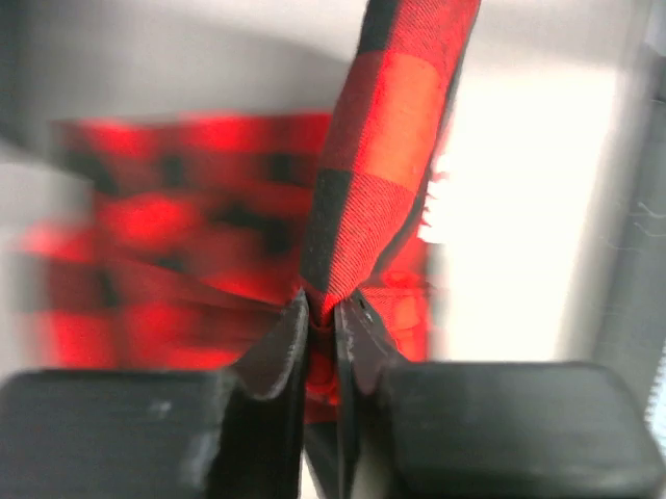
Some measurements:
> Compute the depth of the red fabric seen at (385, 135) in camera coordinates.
About 13.6 centimetres from the camera.
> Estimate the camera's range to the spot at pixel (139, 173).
About 26.7 centimetres.
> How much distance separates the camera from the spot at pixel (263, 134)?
Roughly 27.7 centimetres.
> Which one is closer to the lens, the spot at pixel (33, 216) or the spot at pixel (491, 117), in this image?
Closer: the spot at pixel (33, 216)
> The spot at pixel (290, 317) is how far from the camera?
12.0 centimetres from the camera.
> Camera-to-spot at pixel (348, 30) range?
Approximately 28.8 centimetres.
